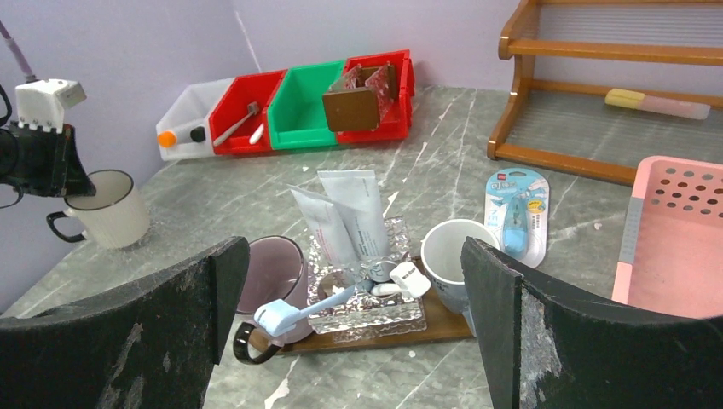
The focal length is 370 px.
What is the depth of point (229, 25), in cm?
84.7
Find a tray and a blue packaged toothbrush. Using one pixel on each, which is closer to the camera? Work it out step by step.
Tray: pixel (668, 274), depth ≈ 38.0 cm
Blue packaged toothbrush: pixel (518, 187), depth ≈ 49.9 cm
Compare the depths: 38.0 < 49.9
Closer: tray
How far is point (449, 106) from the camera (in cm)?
65.5
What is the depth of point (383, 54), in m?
0.67
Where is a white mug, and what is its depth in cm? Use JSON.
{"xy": [112, 212], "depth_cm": 54.0}
